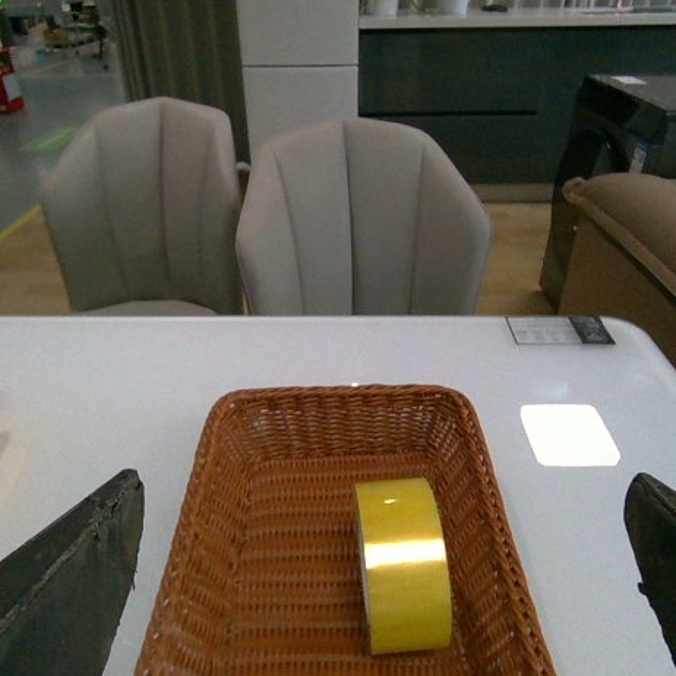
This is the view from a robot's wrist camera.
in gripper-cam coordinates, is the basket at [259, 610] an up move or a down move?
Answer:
Shift down.
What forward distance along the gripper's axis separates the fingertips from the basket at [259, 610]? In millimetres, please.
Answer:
Something like 203 mm.
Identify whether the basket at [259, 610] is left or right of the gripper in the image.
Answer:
My answer: left.
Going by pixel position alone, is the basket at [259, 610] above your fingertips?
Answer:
No.
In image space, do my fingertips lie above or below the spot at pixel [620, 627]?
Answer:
In the image, the fingertips are above the spot at pixel [620, 627].
